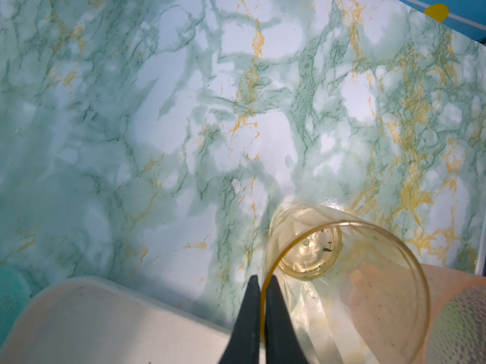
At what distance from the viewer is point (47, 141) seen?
17.1 cm

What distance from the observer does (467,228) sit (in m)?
0.17

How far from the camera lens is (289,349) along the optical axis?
0.06 m

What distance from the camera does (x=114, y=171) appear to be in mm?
170

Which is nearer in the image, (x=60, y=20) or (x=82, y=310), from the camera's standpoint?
(x=82, y=310)

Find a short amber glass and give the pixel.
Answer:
(345,284)

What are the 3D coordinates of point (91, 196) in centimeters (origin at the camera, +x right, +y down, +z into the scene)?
(-11.4, 0.9, 16.8)

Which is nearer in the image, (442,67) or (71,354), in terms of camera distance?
(71,354)

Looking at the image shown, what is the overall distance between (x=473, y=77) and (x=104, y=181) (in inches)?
14.27

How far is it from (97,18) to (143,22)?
0.123ft

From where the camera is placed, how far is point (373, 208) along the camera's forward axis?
0.561 feet

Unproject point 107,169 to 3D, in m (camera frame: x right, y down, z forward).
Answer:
(-0.105, -0.011, 0.170)

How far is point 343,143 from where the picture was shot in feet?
0.58

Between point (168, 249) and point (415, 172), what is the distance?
0.730 ft

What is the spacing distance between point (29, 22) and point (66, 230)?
0.538 feet

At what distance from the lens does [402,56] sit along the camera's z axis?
0.19 meters

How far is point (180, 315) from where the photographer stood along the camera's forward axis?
0.510 ft
